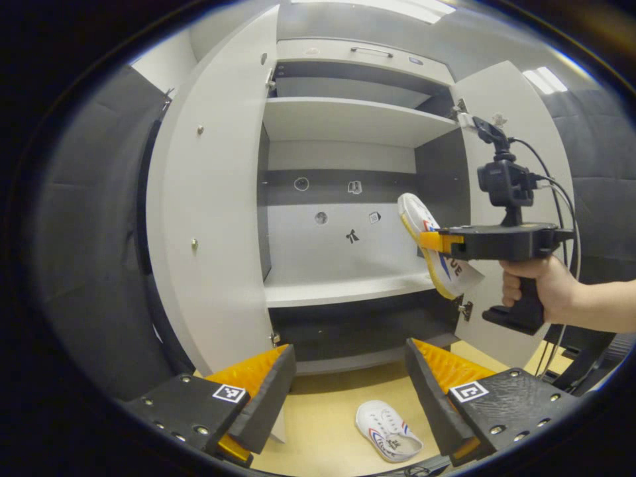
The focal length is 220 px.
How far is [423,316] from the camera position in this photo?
23.13 inches

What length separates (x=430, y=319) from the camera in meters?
0.555

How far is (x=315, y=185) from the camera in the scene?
0.654 metres

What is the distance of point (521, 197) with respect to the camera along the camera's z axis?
136 mm

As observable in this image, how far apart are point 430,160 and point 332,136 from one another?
341mm

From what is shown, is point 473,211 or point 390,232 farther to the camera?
point 390,232

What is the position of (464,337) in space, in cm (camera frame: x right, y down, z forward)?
(39.0, 31.5, 41.9)

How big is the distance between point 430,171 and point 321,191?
0.374m

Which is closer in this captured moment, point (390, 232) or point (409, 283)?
point (409, 283)

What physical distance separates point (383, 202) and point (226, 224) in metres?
0.580

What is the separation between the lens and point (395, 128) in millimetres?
519

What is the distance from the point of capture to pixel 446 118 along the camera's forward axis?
16.91 inches

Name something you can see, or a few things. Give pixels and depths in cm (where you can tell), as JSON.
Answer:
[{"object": "open shoe cabinet", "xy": [350, 119], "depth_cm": 48.7}, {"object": "wooden floor", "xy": [323, 424]}]

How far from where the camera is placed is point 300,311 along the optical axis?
678 millimetres

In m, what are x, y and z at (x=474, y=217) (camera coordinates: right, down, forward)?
(0.390, -0.063, 0.423)

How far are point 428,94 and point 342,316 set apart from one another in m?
0.931

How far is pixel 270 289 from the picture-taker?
452 millimetres
